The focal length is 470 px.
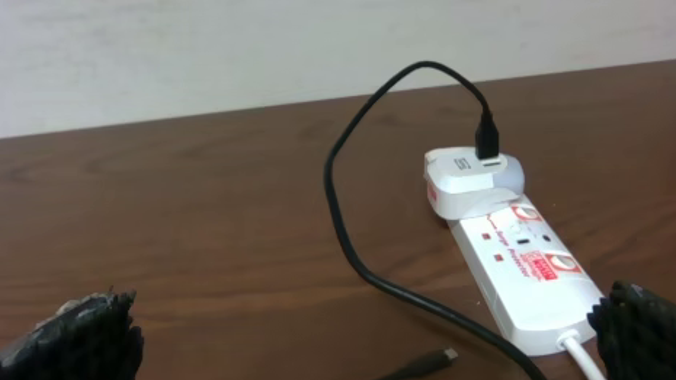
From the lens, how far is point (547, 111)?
1.769ft

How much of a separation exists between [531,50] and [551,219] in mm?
328

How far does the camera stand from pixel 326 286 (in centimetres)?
34.3

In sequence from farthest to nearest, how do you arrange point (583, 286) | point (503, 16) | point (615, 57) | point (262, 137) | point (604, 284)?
point (615, 57)
point (503, 16)
point (262, 137)
point (604, 284)
point (583, 286)

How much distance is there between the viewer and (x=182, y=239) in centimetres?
40.5

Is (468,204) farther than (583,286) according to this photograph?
Yes

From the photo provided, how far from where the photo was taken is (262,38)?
0.570 meters

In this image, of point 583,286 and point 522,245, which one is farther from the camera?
point 522,245

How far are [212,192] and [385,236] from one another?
0.181 m

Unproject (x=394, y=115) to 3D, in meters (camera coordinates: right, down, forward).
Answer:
(0.069, -0.090, 0.565)

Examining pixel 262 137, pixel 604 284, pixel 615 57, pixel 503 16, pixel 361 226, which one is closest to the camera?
pixel 604 284

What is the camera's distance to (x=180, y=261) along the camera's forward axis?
1.253 ft

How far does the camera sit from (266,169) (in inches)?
19.15

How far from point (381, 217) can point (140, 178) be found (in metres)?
0.262

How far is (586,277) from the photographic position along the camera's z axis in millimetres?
291

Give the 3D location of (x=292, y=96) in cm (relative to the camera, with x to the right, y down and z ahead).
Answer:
(-5.9, -12.2, 61.6)

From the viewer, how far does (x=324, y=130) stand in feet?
1.809

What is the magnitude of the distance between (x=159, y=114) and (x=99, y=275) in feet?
0.947

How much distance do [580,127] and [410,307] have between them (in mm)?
317

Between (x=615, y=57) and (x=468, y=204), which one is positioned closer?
(x=468, y=204)

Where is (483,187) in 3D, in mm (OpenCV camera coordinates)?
(105, -2, 338)

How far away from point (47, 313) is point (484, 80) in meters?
0.551

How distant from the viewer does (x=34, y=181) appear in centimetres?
51.2
